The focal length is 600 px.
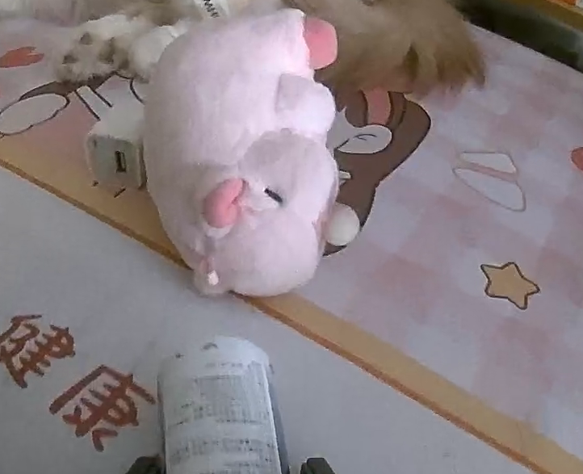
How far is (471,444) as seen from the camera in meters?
0.181

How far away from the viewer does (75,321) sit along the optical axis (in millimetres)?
203

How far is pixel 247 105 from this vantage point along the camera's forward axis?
20.2 cm

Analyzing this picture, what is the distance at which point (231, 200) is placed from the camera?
188 millimetres

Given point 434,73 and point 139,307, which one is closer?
point 139,307

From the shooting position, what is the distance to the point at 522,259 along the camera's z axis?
0.251m

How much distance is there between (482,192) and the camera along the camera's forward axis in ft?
0.934

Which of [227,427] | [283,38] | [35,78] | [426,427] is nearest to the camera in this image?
[227,427]

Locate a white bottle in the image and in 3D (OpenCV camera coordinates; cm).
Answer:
(220, 470), at (-1.5, 4.9, 12.0)

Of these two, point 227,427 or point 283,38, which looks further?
point 283,38

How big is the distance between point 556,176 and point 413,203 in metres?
0.098

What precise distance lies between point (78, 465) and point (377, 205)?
0.548 ft

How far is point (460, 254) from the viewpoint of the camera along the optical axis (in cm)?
24.9

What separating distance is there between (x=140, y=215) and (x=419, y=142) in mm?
151

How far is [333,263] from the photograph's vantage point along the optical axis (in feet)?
0.775

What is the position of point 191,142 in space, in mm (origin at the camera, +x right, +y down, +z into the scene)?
(-32, -32, 196)

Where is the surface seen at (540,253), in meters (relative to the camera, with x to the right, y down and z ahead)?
(0.112, 0.005, 0.256)

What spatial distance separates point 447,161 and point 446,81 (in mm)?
88
